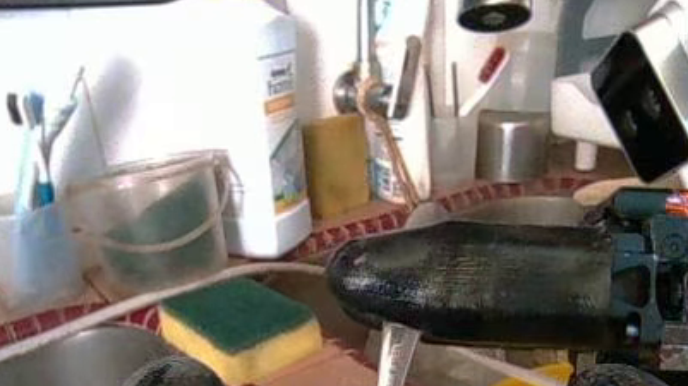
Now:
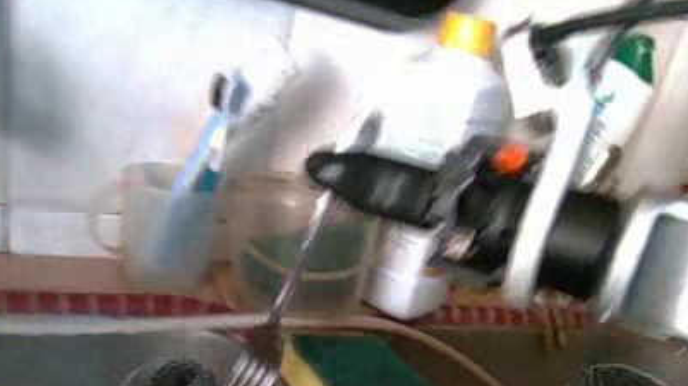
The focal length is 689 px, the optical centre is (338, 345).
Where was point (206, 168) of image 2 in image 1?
[36, 182]
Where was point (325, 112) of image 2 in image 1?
[136, 96]
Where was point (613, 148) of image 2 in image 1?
[410, 38]
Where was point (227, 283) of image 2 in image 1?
[104, 282]
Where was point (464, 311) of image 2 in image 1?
[334, 233]
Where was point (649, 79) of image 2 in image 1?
out of view
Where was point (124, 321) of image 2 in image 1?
[16, 345]
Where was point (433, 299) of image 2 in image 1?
[298, 230]
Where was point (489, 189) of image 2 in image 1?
moved
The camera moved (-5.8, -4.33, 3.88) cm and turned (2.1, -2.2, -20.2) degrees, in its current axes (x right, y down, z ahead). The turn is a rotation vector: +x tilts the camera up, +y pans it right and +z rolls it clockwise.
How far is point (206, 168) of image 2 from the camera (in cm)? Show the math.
Match in image 1: (36, 182)
Lens distortion: small
Without the rotation = (36, 182) rotated by (-2.1, 2.2, 20.2) degrees = (138, 123)
Parallax in x = 138 - 206 = -68 px
Pixels from centre = 138 - 338 = -200 px
Depth = (focal length · move right - pixels from centre · move ahead) / parallax = (689 · (-5.8) - (-200) · 3.88) / (-68) = (-3996.2 - (-776)) / (-68) = -3220.2 / (-68) = 47.4 cm
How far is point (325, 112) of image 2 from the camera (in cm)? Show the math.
Match in image 1: (136, 96)
Lens distortion: small
Without the rotation = (136, 96) rotated by (-2.1, 2.2, 20.2) degrees = (258, 77)
Parallax in x = 258 - 325 = -67 px
Pixels from centre = 258 - 338 = -80 px
Depth = (focal length · move right - pixels from centre · move ahead) / parallax = (689 · (-5.8) - (-80) · 3.88) / (-67) = (-3996.2 - (-310.4)) / (-67) = -3685.8 / (-67) = 55.0 cm
